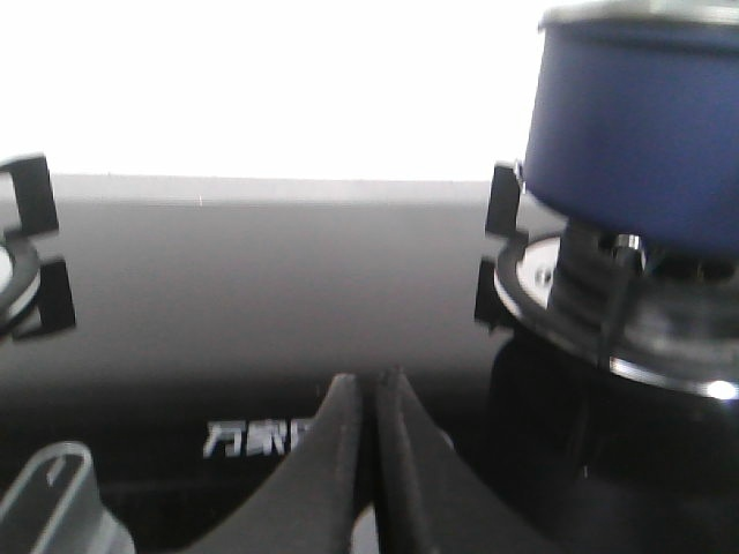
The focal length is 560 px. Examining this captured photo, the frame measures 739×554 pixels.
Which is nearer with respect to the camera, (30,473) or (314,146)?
(30,473)

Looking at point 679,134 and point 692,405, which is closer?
point 679,134

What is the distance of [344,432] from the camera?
85 mm

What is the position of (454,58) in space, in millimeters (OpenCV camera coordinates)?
(78, -179, 526)

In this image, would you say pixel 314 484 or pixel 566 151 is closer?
pixel 314 484

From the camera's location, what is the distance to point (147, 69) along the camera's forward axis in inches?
19.38

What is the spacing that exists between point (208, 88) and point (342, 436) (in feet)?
1.568

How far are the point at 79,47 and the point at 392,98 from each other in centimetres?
27.1

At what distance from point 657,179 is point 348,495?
21.1 centimetres

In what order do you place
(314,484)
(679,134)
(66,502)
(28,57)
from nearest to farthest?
(314,484), (66,502), (679,134), (28,57)

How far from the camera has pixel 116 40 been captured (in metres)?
0.480

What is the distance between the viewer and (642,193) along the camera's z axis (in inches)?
9.33

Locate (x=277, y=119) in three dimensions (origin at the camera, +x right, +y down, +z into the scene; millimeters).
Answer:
(-86, -122, 525)

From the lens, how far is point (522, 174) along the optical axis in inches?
12.18

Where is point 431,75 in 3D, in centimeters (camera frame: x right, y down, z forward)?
(5.7, -16.4, 52.9)

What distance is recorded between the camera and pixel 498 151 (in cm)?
56.8

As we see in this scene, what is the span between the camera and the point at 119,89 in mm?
494

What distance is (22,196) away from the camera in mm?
322

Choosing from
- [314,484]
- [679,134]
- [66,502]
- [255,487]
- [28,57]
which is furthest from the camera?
[28,57]

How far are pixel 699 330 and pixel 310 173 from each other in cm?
37.0

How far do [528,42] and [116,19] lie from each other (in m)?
0.362

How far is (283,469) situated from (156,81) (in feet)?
1.614

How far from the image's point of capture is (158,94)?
0.501 meters
